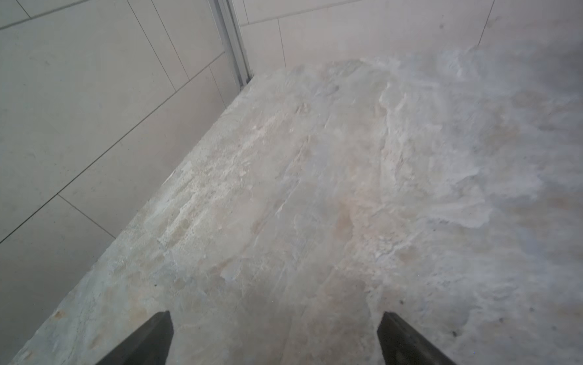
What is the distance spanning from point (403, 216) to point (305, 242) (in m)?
0.078

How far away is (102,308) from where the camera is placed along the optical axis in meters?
0.169

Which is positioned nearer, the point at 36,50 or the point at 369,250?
the point at 369,250

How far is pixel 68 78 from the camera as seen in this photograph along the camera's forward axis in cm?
21.9

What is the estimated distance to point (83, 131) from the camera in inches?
9.01

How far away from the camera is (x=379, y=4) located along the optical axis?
1.225 ft

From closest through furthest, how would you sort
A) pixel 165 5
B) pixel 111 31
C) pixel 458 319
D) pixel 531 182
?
pixel 458 319 < pixel 531 182 < pixel 111 31 < pixel 165 5

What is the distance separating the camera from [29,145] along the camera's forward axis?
0.627 ft

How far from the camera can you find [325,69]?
0.402 meters

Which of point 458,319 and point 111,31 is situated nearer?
point 458,319

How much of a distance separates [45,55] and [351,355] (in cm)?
35.2

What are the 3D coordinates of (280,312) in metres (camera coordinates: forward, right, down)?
(0.144, -0.008, 0.082)

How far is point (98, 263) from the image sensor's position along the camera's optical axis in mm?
206

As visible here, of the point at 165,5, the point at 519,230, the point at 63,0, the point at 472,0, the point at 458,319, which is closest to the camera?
the point at 458,319

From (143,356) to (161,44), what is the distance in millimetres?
368

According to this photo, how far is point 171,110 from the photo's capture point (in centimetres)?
32.3

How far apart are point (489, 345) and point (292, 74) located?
414mm

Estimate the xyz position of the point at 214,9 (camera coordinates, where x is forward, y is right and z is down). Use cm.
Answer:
(39.4, -13.7, -28.1)

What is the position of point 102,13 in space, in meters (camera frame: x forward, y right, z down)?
(0.246, -0.216, -0.179)

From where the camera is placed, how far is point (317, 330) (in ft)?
0.437

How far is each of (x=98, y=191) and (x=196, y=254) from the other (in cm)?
15.5

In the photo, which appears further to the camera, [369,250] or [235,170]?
[235,170]

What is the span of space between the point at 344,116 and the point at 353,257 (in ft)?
0.591
